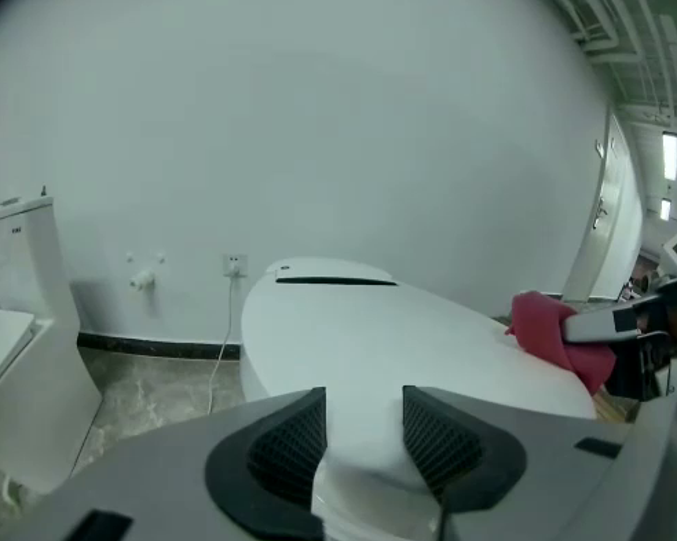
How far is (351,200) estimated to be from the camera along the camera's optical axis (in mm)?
707

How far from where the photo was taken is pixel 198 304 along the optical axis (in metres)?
0.726

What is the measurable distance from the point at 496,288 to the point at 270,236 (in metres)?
1.205

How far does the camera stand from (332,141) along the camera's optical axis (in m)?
0.629

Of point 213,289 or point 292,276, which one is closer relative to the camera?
point 292,276

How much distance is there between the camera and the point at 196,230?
25.26 inches

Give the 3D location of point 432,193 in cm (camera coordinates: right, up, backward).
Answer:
(36.4, 31.2, -74.8)

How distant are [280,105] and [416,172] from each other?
51.7 cm

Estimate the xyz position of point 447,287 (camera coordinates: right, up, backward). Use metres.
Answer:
(0.532, -0.075, -0.923)

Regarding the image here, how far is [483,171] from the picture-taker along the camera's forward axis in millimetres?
748

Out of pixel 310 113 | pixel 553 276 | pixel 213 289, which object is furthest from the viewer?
pixel 553 276

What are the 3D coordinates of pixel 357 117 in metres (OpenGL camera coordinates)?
(0.051, 0.510, -0.613)

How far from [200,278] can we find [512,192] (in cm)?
143.3

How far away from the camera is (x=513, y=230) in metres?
0.890

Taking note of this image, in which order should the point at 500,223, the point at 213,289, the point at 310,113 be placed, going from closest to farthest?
the point at 310,113, the point at 213,289, the point at 500,223

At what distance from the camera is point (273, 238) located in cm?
70.4

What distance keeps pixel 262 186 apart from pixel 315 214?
0.196 metres

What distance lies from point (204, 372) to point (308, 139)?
961mm

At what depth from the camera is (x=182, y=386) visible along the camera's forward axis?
0.653m

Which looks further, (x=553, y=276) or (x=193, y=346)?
(x=553, y=276)

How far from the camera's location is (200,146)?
1.830 feet

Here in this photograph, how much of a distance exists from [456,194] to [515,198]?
414 millimetres
